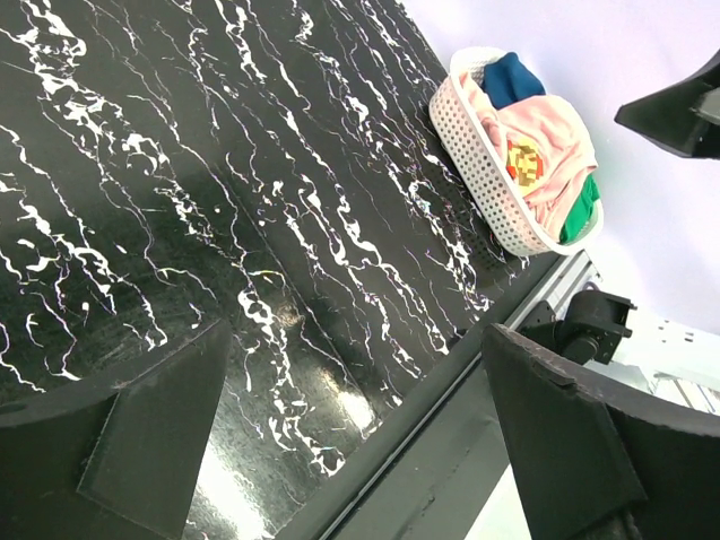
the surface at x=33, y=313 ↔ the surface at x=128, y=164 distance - 162 mm.
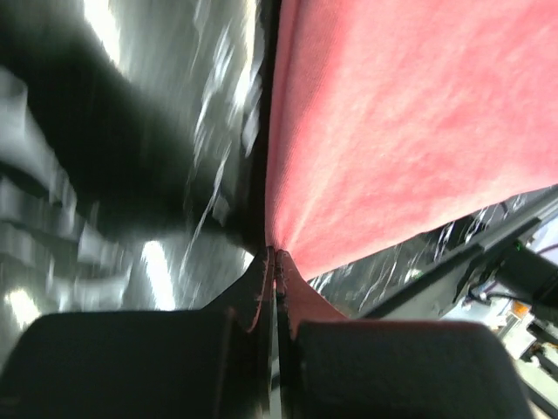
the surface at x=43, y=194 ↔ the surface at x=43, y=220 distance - 9 mm.
